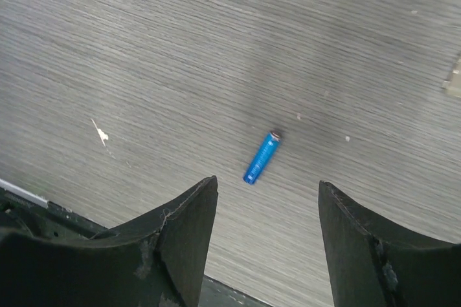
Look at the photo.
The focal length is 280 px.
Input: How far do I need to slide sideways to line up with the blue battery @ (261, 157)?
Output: 4 millimeters to the left
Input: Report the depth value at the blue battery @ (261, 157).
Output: 194 millimeters
